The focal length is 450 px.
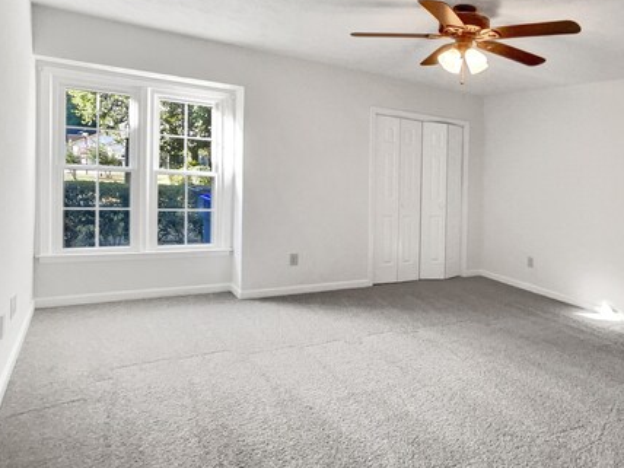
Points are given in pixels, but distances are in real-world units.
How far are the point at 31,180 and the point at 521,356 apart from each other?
4.05 meters

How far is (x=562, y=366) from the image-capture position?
9.96 feet

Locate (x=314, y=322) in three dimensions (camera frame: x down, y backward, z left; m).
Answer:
(0.76, -3.88, -0.03)

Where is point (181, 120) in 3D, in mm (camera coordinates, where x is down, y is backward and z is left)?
(-1160, -4520, 1313)

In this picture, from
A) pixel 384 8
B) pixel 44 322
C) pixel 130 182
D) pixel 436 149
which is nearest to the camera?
pixel 384 8

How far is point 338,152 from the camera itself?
488 cm

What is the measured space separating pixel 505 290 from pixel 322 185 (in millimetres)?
2464

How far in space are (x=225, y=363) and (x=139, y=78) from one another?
277 centimetres

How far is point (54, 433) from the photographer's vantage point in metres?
2.21

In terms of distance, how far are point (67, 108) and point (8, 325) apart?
217 centimetres

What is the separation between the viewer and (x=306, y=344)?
339 cm

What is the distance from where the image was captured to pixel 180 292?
15.0ft

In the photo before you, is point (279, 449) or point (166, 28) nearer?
point (279, 449)

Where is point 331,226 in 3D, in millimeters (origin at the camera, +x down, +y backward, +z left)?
(-91, -4930, -226)

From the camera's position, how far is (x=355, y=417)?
2373 millimetres

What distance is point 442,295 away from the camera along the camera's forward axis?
489 cm

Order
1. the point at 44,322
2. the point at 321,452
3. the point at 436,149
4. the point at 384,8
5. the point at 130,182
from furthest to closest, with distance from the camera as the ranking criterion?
the point at 436,149, the point at 130,182, the point at 44,322, the point at 384,8, the point at 321,452

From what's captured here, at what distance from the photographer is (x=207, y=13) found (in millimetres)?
3361

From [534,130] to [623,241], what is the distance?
5.23 ft

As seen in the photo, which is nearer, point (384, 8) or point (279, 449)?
point (279, 449)

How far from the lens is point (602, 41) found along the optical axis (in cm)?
318

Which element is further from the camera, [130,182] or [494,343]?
[130,182]

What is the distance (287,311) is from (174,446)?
213 cm
